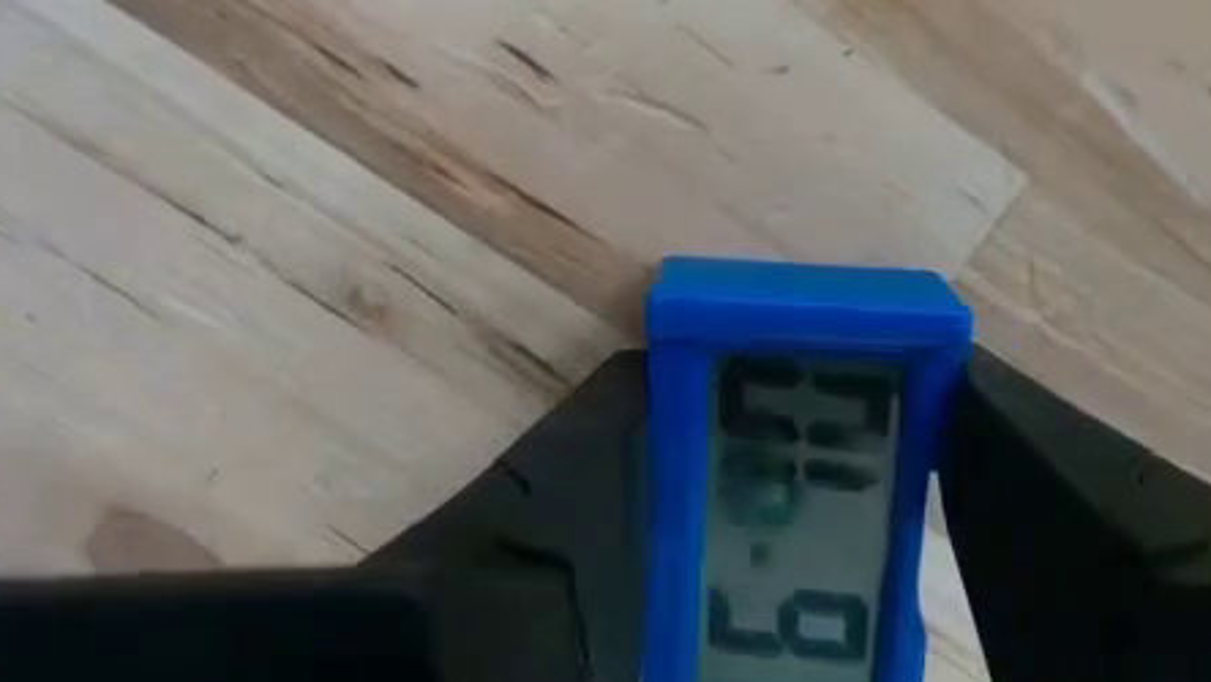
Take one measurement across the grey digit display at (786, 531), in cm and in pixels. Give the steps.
Real size ≈ 1.9 cm
Endpoints: (707, 526), (886, 538)
Size in the image = √((886 − 707)² + (538 − 526)²) = 179 px
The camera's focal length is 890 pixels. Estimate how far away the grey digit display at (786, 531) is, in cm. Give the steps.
Distance from the camera = focal length × real size ÷ size in the image = 890 × 1.9 ÷ 179 = 9.4 cm
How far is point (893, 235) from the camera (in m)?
0.100
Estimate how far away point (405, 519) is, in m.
0.109
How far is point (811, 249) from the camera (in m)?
0.100
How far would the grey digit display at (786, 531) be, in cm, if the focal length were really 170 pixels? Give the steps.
Distance from the camera = focal length × real size ÷ size in the image = 170 × 1.9 ÷ 179 = 1.8 cm
